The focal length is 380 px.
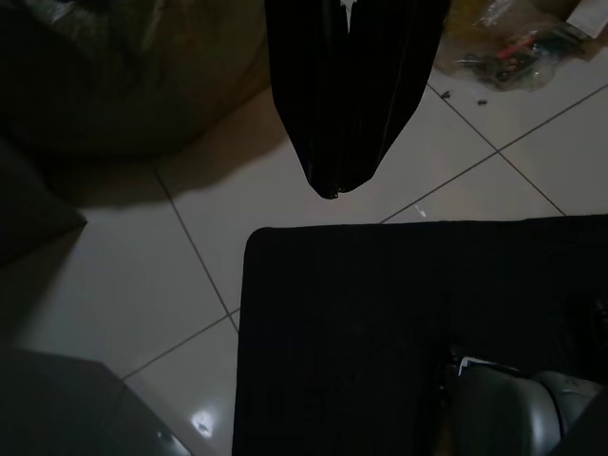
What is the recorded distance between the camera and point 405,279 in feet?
2.021

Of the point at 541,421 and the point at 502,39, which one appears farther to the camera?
the point at 502,39

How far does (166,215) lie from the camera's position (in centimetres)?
74.1

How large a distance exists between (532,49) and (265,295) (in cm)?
70.7

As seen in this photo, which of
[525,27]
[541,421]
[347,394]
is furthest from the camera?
[525,27]

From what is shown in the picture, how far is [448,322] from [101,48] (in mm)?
618

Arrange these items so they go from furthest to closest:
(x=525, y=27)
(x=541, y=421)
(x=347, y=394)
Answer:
(x=525, y=27)
(x=347, y=394)
(x=541, y=421)

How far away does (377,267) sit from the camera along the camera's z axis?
2.075ft

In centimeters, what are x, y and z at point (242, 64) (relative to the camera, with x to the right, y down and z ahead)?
(-11.3, -31.3, 68.6)

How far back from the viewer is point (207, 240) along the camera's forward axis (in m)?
0.699

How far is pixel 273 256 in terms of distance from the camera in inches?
26.35

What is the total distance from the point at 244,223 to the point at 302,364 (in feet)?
0.906

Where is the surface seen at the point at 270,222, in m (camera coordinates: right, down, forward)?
(-0.063, -0.023, 0.696)

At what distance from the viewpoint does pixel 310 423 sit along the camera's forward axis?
54.8 cm

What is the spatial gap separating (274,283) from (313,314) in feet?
0.289

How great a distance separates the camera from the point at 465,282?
1.966 ft

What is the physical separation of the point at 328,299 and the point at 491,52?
1.951 feet

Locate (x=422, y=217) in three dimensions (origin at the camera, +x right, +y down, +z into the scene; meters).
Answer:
(0.205, -0.032, 0.658)

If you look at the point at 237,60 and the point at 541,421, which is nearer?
the point at 541,421

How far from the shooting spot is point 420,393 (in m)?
0.543

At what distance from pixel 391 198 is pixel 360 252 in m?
0.119

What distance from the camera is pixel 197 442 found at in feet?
1.821
